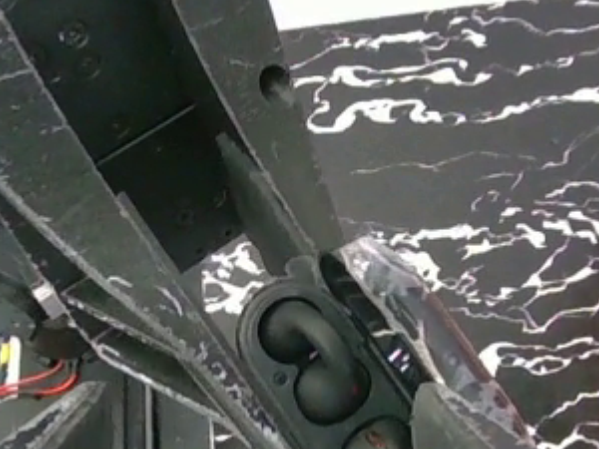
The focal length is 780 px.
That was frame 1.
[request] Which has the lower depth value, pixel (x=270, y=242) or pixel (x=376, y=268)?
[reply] pixel (x=376, y=268)
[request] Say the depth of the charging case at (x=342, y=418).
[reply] 0.157 m
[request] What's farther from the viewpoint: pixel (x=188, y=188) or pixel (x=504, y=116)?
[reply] pixel (x=504, y=116)
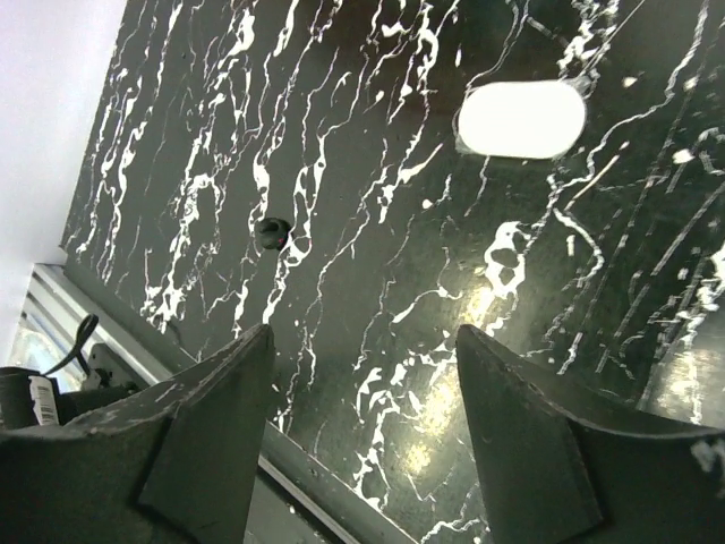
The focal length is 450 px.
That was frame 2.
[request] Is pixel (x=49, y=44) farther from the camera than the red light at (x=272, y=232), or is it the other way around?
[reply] pixel (x=49, y=44)
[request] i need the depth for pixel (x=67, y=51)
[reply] 0.528 m
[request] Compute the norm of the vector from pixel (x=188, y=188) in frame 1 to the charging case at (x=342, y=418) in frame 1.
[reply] 0.080 m
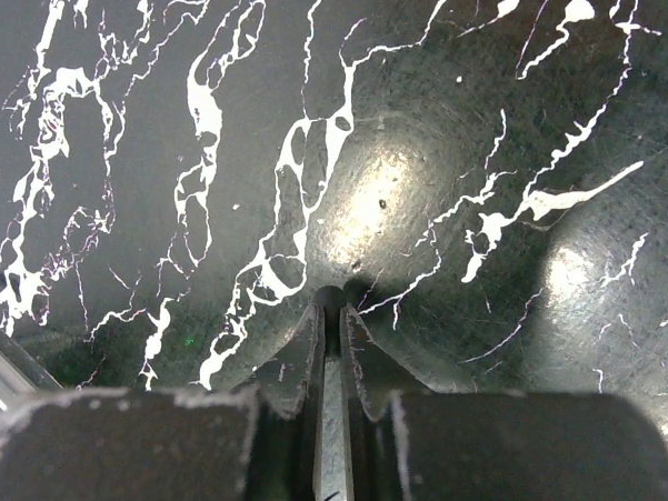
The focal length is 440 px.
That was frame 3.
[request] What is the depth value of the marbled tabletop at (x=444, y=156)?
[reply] 0.152 m
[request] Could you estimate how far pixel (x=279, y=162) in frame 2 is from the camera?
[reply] 0.361 m
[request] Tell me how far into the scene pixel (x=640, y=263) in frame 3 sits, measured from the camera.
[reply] 0.133 m
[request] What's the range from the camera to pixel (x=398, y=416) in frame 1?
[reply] 0.157 m
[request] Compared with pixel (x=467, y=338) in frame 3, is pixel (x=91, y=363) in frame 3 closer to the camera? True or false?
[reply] false
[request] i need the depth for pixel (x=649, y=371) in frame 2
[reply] 0.213 m
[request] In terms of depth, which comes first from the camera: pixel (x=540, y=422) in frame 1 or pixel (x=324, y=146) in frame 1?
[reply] pixel (x=540, y=422) in frame 1
